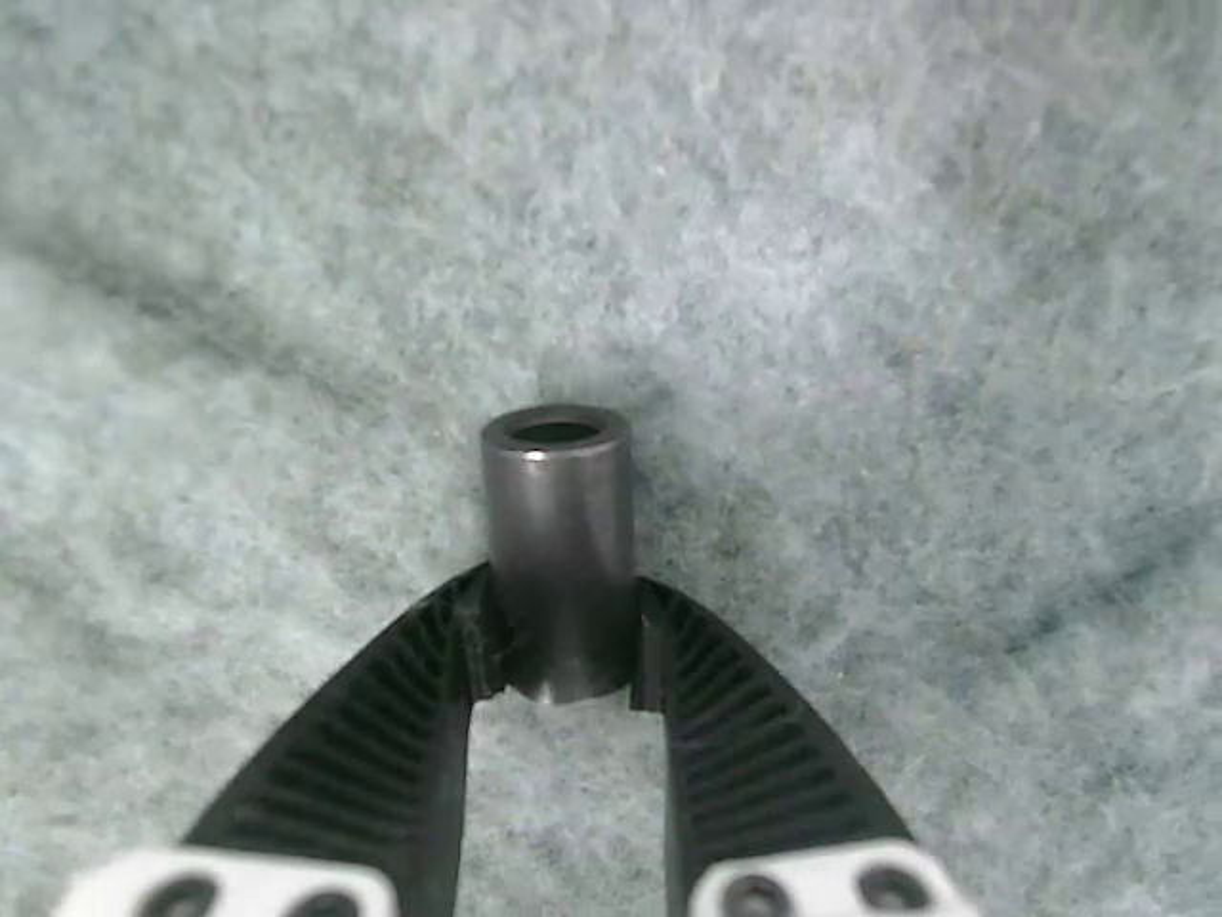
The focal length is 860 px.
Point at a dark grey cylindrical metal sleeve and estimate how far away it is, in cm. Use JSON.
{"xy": [556, 518], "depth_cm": 10.2}
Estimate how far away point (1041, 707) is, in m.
0.132
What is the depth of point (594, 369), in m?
0.115
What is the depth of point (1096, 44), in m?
0.109
